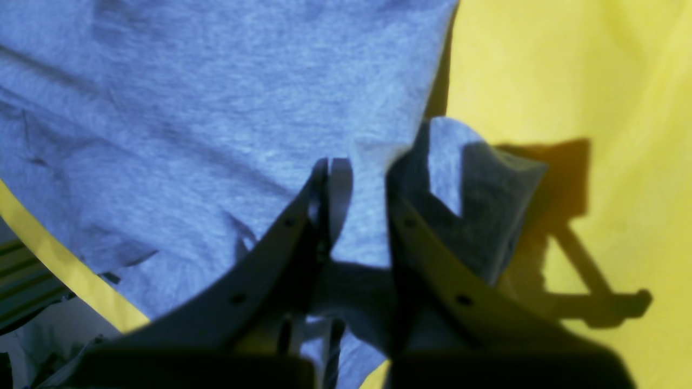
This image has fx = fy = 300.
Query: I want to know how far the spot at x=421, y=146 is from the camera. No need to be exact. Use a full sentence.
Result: The distance between the lens and the spot at x=421, y=146 is 13 centimetres.
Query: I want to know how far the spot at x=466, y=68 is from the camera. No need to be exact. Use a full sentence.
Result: From the viewpoint of this photo, the spot at x=466, y=68 is 14 centimetres away.
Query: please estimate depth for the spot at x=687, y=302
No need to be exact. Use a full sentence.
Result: The spot at x=687, y=302 has a depth from the camera of 14 centimetres.
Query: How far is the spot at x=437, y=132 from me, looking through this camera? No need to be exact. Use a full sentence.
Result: Seen from the camera, the spot at x=437, y=132 lies at a depth of 13 centimetres.
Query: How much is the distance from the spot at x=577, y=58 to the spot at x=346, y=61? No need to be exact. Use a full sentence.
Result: The distance from the spot at x=577, y=58 to the spot at x=346, y=61 is 10 centimetres.
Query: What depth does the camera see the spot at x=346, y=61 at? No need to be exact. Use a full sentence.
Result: The spot at x=346, y=61 lies at roughly 14 centimetres from the camera.
